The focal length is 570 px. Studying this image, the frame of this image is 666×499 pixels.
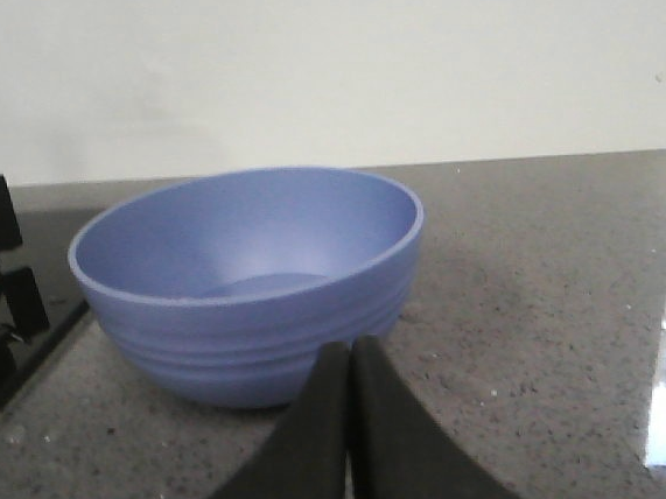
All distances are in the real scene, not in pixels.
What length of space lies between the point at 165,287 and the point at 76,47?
351 millimetres

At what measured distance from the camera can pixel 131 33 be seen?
53.1cm

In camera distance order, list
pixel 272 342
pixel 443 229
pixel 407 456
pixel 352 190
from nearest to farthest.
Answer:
1. pixel 407 456
2. pixel 272 342
3. pixel 352 190
4. pixel 443 229

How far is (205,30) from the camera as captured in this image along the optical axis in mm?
532

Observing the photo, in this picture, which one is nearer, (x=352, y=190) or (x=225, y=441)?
(x=225, y=441)

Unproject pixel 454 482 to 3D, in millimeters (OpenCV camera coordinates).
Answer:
(14, 27, 67)

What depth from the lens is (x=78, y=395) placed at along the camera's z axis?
10.59 inches

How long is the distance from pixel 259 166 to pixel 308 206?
27.2 centimetres

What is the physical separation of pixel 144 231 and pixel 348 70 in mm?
329

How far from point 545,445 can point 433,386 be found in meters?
0.05

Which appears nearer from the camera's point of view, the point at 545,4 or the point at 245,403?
the point at 245,403

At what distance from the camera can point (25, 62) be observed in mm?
540

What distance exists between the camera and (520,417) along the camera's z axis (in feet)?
0.75

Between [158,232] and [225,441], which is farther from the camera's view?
[158,232]

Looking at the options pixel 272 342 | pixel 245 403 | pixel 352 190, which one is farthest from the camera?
pixel 352 190

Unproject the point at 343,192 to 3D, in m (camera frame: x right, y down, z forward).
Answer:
(0.006, -0.032, 0.317)

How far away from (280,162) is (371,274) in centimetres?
40.0

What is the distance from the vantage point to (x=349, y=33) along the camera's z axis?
537mm

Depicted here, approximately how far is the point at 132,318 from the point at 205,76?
15.85 inches

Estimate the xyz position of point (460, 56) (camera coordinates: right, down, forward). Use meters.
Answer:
(0.123, -0.186, 0.542)

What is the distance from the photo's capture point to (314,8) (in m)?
0.53

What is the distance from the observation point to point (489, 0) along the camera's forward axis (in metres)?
0.52

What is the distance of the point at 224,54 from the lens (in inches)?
21.29
